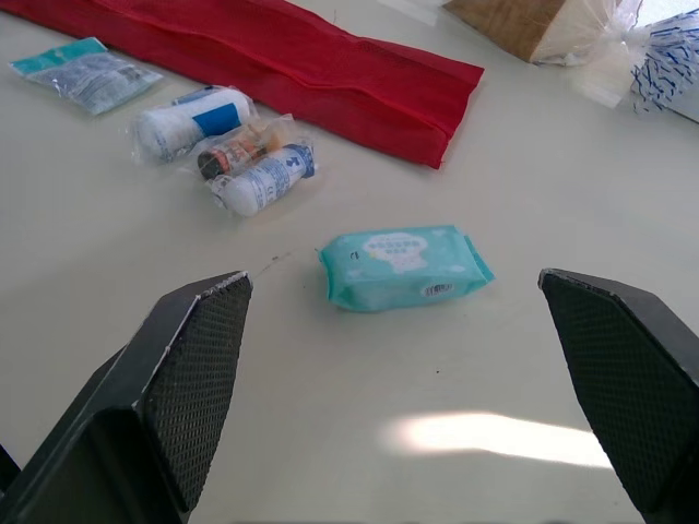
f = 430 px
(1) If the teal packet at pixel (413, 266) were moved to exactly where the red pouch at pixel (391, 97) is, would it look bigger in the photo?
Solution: no
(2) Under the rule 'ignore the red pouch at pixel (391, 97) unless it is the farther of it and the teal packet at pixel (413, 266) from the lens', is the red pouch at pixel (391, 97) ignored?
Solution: no
